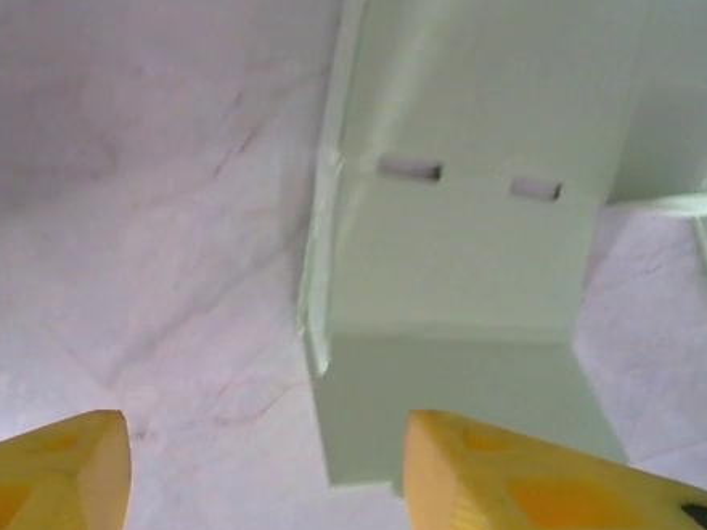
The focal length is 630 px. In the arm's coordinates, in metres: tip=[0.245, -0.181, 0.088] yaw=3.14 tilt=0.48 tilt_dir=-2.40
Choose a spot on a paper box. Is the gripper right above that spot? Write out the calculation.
Paper box: pixel (479, 140)
Spot straight below the gripper: (164, 312)
Gap right in the image ≈ 0.092 m
Gap up in the image ≈ 0.040 m
Image right, in the arm's axes = (cos(yaw), sin(yaw)) = (cos(3.14), sin(3.14)) = (-1.000, 0.002)
Image up, in the arm's axes = (-sin(yaw), cos(yaw)) = (-0.002, -1.000)
Move = gap right × image right + gap up × image up = 0.092 × (-1.000, 0.002) + 0.040 × (-0.002, -1.000) = (-0.092, -0.040) m
Goal = tip + move = (0.245, -0.181) + (-0.092, -0.040) = (0.153, -0.221) m
Distance to move = √((-0.092)² + (-0.040)²) = 0.100 m
Lined up (within 0.02 m)? 0.100 ≥ 0.02, so no
